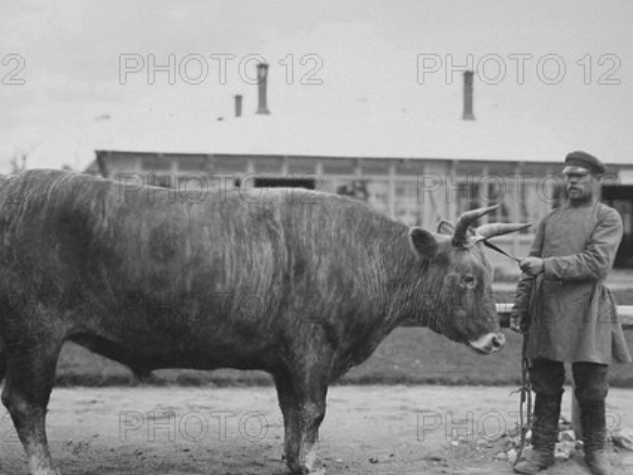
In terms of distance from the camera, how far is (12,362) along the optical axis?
478 centimetres

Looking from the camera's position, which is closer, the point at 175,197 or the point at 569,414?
the point at 175,197

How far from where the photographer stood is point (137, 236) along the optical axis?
4.87 metres

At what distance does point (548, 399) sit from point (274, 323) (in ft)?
7.56

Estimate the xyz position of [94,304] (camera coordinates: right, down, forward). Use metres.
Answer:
(-1.31, 0.39, 4.82)

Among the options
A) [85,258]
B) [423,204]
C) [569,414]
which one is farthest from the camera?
[423,204]

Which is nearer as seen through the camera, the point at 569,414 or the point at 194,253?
the point at 194,253

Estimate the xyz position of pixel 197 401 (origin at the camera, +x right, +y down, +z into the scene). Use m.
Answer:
(-1.18, 1.62, 8.14)

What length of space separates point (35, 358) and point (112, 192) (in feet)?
3.54

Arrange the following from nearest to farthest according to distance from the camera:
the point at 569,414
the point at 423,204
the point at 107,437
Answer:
the point at 107,437 → the point at 569,414 → the point at 423,204

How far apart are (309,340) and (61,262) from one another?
1589mm

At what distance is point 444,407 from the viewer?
321 inches

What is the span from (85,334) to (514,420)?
4.39 metres

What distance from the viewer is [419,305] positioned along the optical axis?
566 cm

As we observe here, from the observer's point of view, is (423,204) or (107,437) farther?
(423,204)

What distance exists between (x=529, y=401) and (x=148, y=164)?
1653cm

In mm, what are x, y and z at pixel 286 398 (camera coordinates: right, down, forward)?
(-207, 1115, 5741)

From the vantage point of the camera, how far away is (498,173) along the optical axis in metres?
23.0

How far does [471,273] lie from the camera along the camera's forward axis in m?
5.59

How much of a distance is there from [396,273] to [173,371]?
490cm

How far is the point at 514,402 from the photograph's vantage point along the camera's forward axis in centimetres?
853

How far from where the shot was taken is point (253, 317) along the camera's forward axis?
5098 millimetres

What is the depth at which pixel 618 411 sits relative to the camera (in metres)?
8.22
